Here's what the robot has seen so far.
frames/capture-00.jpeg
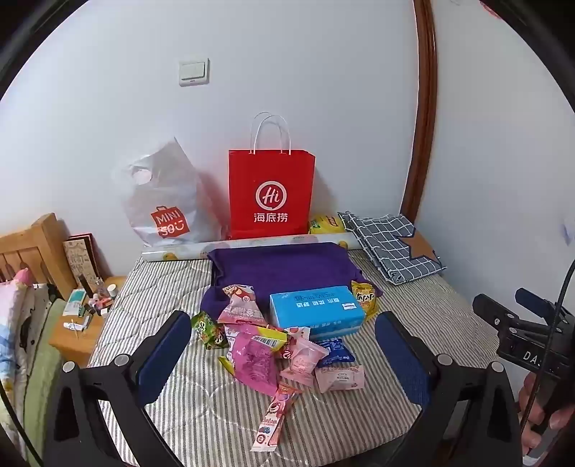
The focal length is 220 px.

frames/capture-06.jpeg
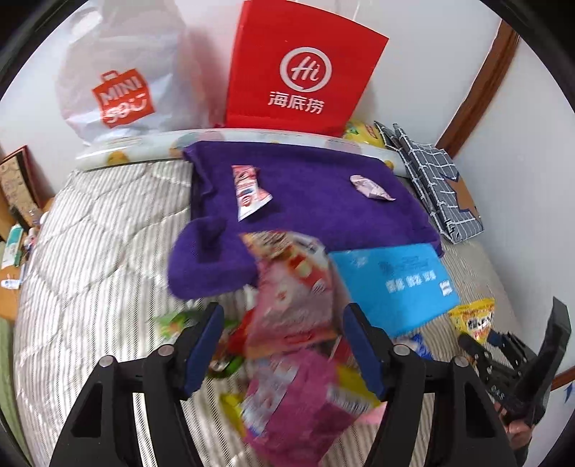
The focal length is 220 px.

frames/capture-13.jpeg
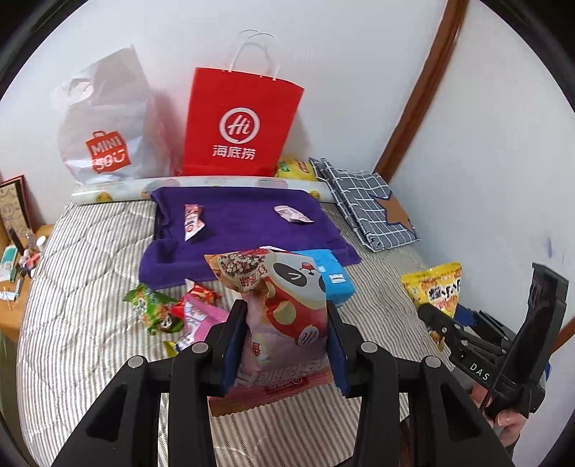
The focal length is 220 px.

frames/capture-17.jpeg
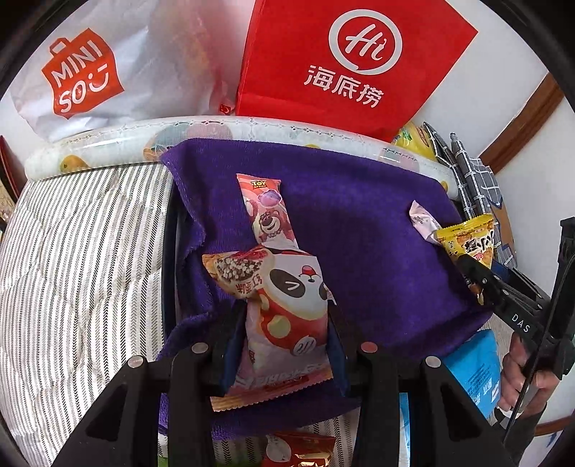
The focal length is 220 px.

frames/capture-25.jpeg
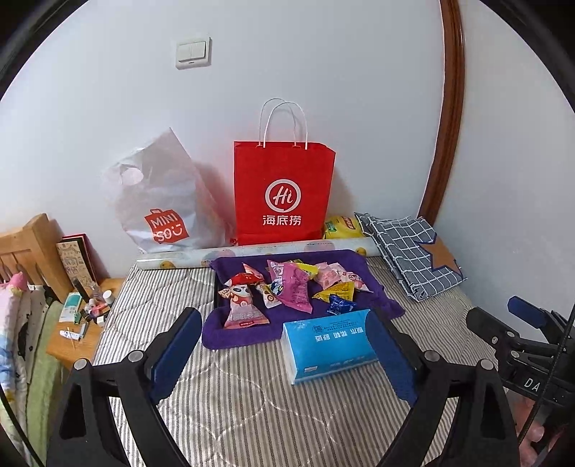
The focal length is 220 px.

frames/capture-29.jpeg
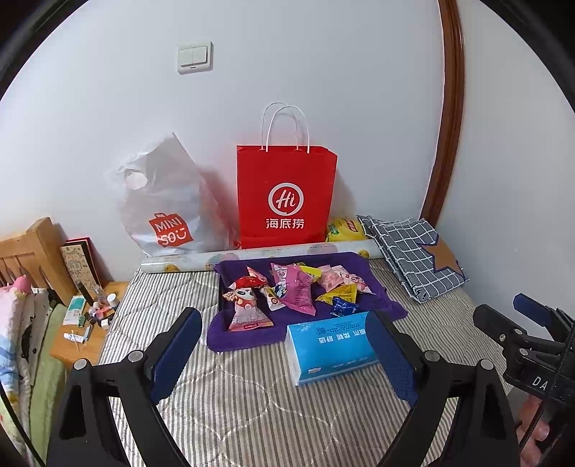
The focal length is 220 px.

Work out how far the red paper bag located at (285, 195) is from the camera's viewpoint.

roughly 51.2 centimetres

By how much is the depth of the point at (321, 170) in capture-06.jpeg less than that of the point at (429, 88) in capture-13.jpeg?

13.4 centimetres

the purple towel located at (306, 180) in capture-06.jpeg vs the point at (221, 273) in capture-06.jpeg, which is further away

the purple towel located at (306, 180) in capture-06.jpeg

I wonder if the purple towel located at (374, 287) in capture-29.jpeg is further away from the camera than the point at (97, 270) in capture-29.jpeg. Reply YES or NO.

NO

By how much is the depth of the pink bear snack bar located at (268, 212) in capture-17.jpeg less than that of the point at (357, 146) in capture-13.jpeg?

51.3 centimetres

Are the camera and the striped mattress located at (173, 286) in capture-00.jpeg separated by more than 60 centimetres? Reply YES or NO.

NO

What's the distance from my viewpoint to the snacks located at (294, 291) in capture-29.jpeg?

roughly 41.2 centimetres

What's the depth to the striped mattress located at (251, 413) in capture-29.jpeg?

roughly 24.9 centimetres

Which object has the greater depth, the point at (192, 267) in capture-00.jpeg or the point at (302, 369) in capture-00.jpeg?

the point at (192, 267) in capture-00.jpeg

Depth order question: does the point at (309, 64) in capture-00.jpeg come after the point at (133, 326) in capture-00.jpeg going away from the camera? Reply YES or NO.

YES

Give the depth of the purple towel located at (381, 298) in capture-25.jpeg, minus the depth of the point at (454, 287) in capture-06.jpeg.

21.3 centimetres

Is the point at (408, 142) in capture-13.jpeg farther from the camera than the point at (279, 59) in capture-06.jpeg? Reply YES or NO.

YES

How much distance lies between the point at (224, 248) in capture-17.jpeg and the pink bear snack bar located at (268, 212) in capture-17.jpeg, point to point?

roughly 4.1 centimetres

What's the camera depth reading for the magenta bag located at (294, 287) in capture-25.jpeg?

roughly 41.0 centimetres

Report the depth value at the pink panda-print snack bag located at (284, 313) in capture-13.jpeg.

roughly 8.6 centimetres

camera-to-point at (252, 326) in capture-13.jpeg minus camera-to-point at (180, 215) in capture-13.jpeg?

roughly -29.1 centimetres

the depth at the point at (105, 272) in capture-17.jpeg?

roughly 12.5 centimetres

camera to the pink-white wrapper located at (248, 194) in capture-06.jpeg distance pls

roughly 22.9 centimetres

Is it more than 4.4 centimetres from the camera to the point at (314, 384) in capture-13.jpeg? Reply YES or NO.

YES

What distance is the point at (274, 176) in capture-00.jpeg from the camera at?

roughly 56.4 centimetres

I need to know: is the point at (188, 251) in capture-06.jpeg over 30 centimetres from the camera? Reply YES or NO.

NO

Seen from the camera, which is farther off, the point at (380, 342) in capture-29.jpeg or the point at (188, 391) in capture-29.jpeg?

the point at (188, 391) in capture-29.jpeg

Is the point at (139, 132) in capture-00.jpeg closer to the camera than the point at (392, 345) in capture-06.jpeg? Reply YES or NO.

NO

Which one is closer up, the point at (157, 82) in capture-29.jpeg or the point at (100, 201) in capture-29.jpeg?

the point at (157, 82) in capture-29.jpeg

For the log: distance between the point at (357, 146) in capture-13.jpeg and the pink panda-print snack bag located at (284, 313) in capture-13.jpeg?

roughly 74.6 centimetres

